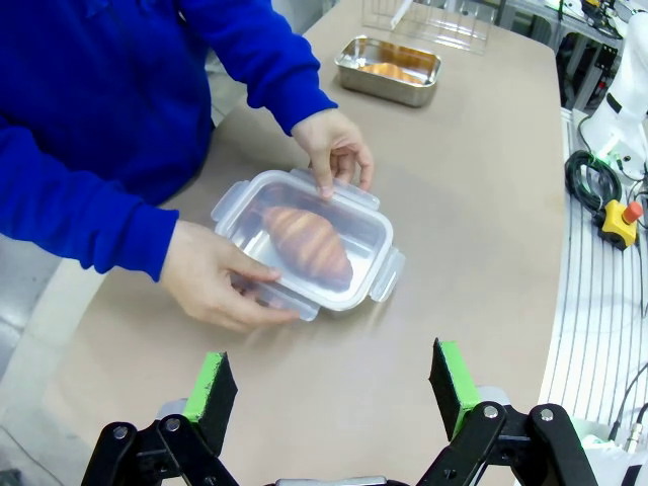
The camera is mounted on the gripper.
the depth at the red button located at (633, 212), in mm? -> About 549 mm from the camera.
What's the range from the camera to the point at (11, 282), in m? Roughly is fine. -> I'd say 1.43 m.
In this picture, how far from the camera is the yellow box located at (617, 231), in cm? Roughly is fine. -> Maybe 59 cm.
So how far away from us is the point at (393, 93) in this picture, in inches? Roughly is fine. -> Around 24 in.
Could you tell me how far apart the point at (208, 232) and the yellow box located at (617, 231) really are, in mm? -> I'd say 755 mm.
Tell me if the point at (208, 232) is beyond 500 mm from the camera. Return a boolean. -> false
